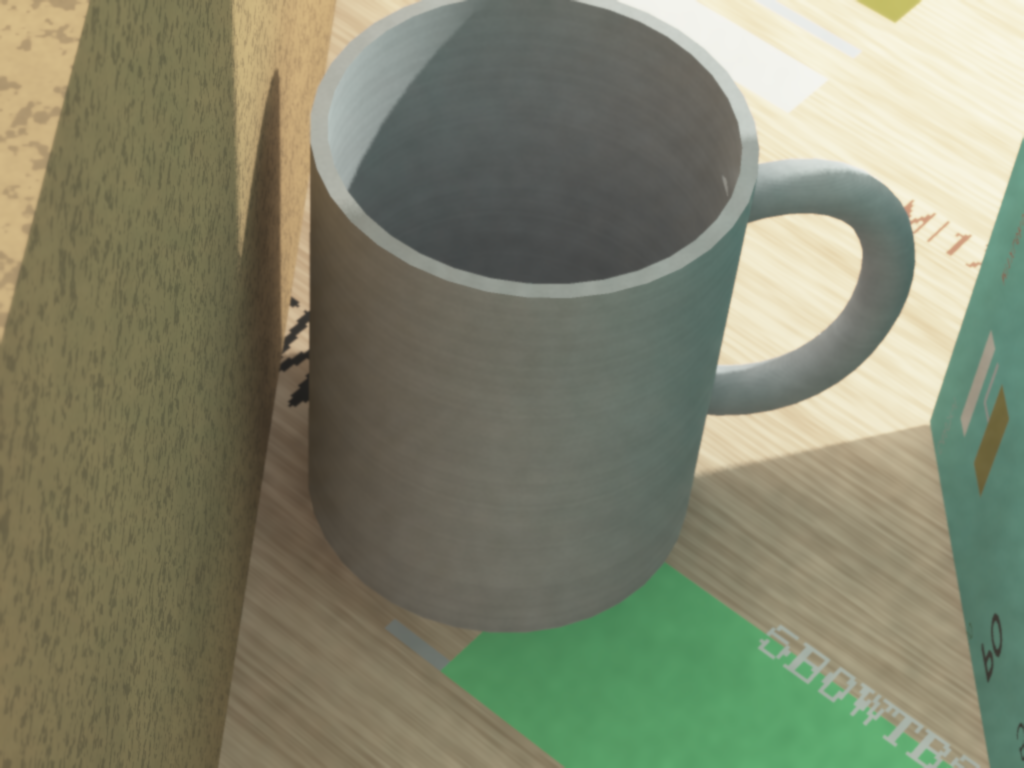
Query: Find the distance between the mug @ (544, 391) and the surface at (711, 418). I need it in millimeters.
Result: Roughly 99 millimetres.
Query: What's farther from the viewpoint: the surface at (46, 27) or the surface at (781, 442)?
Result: The surface at (781, 442).
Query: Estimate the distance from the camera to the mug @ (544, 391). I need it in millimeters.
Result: Roughly 387 millimetres.
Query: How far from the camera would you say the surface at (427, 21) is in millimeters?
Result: Roughly 414 millimetres.
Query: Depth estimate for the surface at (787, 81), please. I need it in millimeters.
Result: Roughly 548 millimetres.
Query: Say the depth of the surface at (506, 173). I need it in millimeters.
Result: Roughly 450 millimetres.
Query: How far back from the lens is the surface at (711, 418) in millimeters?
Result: Roughly 479 millimetres.
